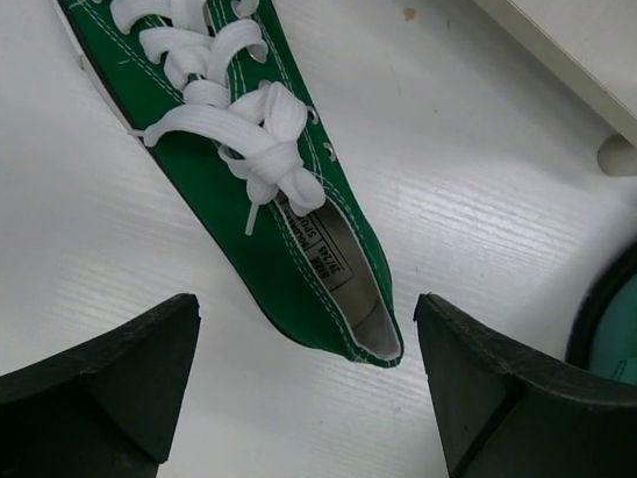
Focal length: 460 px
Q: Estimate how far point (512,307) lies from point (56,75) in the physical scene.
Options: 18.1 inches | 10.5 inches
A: 10.5 inches
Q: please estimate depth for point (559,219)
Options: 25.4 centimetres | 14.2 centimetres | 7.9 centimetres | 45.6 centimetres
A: 25.4 centimetres
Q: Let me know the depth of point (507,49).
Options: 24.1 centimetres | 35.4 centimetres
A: 24.1 centimetres
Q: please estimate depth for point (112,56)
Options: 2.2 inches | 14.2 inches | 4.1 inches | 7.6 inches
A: 7.6 inches
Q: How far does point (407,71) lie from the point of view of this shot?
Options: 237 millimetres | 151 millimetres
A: 237 millimetres
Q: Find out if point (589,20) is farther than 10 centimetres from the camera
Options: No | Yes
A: Yes
